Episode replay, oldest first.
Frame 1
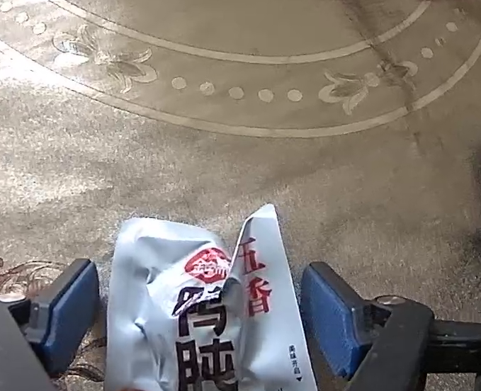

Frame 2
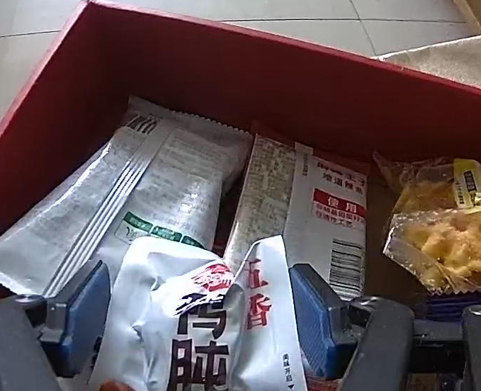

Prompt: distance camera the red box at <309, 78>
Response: 21.6 cm

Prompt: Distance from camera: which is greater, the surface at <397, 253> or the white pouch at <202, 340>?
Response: The surface at <397, 253>

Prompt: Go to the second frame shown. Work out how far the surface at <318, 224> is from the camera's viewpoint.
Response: 21.1 cm

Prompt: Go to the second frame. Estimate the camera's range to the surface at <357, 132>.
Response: 23.3 cm

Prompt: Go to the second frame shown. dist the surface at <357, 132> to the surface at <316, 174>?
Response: 2.7 cm

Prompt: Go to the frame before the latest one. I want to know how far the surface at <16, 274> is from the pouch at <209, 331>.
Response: 6.6 cm

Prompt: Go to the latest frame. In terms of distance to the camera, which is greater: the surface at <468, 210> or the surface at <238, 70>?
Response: The surface at <238, 70>

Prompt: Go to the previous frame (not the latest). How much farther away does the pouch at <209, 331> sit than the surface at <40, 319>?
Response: 3.7 cm

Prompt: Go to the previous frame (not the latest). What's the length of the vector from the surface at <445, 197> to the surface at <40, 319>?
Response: 13.8 cm

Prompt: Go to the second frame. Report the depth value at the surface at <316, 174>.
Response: 23.2 cm

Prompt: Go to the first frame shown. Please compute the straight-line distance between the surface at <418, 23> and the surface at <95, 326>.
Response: 16.6 cm

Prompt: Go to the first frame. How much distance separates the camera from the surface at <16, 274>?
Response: 15.7 cm

